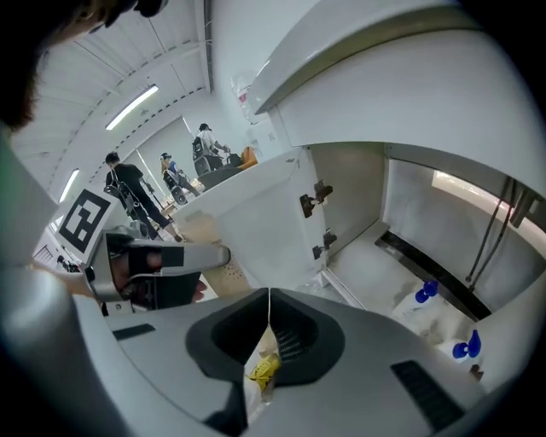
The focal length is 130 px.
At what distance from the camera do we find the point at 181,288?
0.405 feet

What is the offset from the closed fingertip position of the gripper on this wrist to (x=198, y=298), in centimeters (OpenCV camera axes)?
(-8.7, 4.4, 3.4)

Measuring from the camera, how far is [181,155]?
9.520 ft

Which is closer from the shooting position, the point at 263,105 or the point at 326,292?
the point at 263,105

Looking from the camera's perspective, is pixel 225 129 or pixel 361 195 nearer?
pixel 361 195

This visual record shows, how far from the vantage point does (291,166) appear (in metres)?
0.238

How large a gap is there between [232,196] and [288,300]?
200 millimetres

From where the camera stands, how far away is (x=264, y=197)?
0.832 ft

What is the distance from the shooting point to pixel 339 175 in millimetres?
327

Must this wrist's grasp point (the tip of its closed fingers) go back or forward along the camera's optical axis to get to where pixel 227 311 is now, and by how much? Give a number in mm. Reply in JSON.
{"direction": "back", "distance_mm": 43}

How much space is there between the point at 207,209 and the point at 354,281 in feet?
1.615

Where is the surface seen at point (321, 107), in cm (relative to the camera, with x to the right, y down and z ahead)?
(6.5, -15.1, 12.9)

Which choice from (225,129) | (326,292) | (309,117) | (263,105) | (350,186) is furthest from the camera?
(225,129)

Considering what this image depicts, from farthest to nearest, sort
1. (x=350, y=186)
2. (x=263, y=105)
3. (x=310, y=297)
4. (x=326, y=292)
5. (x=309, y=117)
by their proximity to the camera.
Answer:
(x=326, y=292) → (x=350, y=186) → (x=263, y=105) → (x=309, y=117) → (x=310, y=297)

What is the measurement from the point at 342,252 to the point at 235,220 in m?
0.450

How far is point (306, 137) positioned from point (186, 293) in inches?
11.34

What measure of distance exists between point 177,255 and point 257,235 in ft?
0.655

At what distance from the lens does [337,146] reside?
0.284 meters

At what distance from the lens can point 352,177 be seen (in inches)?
13.78

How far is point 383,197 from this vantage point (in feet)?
1.585

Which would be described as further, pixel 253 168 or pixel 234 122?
pixel 234 122

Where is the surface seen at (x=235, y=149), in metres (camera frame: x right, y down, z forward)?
(-0.964, -1.982, 3.157)

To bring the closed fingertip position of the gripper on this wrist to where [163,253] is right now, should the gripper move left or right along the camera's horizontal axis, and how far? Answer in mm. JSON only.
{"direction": "left", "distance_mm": 88}

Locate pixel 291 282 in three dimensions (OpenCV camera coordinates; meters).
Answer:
(0.071, 0.213, 0.442)

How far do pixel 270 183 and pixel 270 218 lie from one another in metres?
0.079

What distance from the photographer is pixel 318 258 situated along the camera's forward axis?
1.354 feet

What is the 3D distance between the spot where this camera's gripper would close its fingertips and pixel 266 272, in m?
0.279
